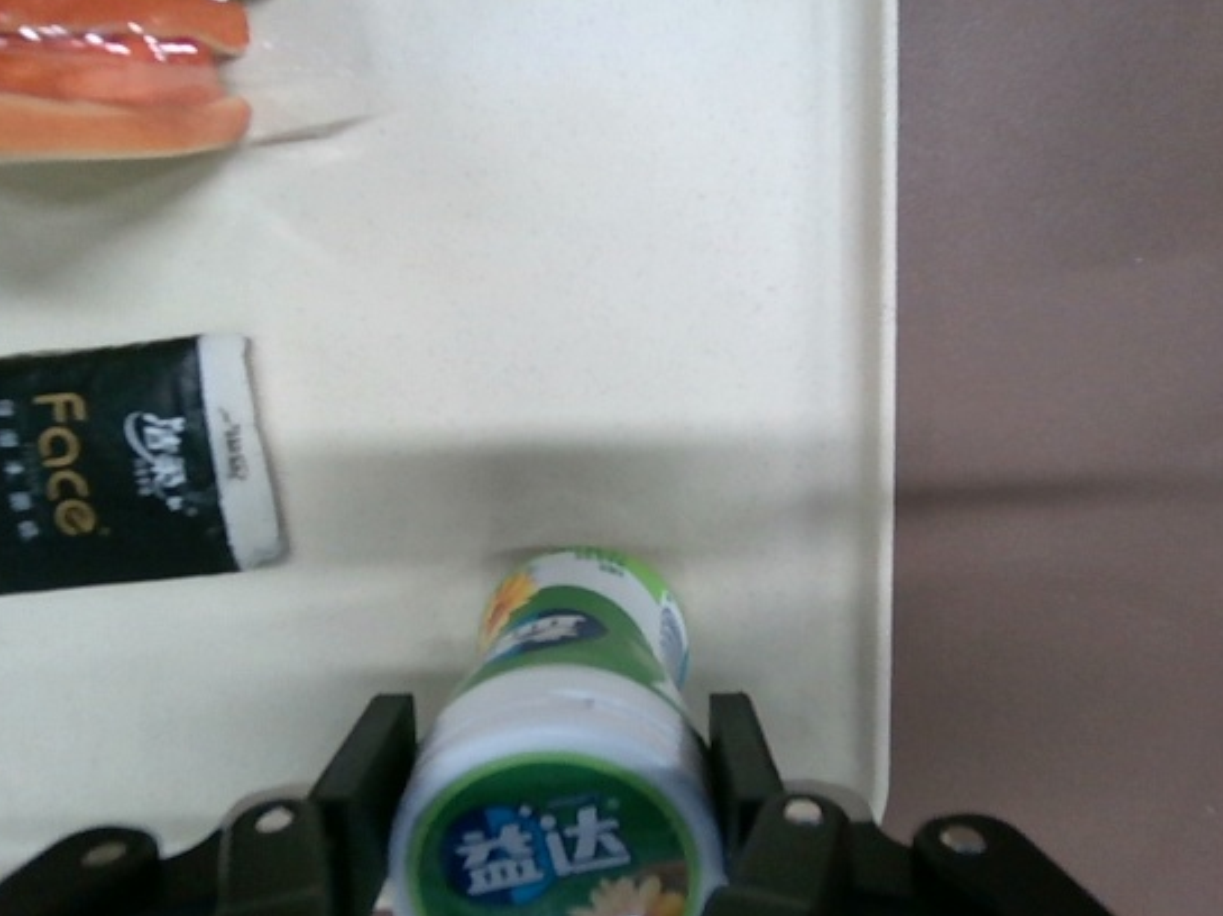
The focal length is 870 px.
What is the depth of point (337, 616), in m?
0.22
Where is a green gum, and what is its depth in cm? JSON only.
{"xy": [562, 791], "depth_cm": 13.0}
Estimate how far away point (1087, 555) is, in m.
0.21
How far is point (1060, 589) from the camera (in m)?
0.21
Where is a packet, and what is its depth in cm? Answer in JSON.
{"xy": [86, 463], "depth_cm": 18.7}
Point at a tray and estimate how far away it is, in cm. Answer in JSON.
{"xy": [636, 227], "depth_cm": 20.3}
